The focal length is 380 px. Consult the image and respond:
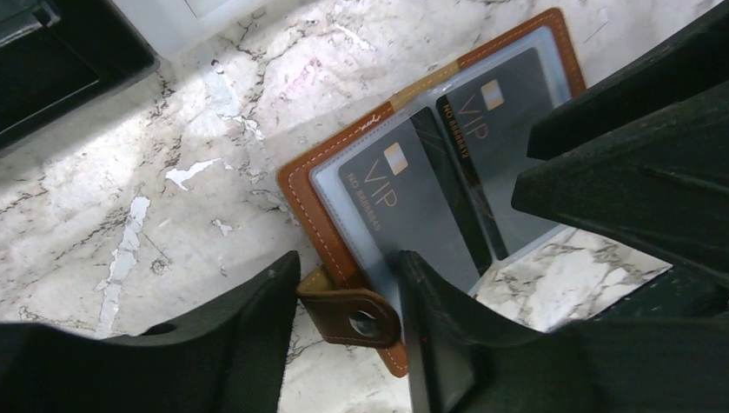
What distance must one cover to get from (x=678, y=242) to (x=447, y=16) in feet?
0.40

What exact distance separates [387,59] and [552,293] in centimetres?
16.0

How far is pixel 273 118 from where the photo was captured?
15.4cm

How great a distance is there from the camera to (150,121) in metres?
0.14

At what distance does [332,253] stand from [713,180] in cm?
11.7

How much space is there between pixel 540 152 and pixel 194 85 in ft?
0.45

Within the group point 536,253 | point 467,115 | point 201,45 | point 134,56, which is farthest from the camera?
point 536,253

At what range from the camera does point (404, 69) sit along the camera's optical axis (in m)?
0.17

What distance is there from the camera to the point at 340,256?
0.15m

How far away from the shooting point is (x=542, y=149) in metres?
0.15

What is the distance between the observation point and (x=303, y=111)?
0.16 m

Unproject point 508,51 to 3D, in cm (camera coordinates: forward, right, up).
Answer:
(16.2, 6.2, 6.7)

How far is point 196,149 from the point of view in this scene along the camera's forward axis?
0.487 ft

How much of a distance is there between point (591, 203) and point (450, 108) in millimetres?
71

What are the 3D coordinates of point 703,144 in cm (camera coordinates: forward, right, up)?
(8.9, 8.1, 1.5)

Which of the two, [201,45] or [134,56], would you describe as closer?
[134,56]

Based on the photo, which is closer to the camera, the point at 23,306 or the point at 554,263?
the point at 23,306

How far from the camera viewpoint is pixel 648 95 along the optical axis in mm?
122

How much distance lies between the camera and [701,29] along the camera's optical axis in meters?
0.11

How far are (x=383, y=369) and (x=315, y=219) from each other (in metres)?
0.10

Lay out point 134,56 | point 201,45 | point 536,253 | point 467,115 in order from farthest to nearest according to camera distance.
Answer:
point 536,253
point 467,115
point 201,45
point 134,56

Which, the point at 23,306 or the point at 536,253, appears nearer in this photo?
the point at 23,306

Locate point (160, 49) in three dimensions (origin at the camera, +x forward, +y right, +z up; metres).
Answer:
(0.110, -0.059, 0.046)
